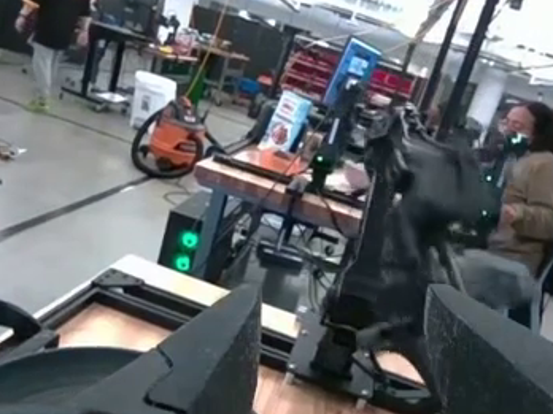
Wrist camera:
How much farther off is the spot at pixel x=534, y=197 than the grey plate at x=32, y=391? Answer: That's about 1.67 meters.
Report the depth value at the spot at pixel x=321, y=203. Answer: The depth is 1.84 meters.
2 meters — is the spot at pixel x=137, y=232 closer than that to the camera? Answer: no
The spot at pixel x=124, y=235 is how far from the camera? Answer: Roughly 3.40 meters from the viewpoint.
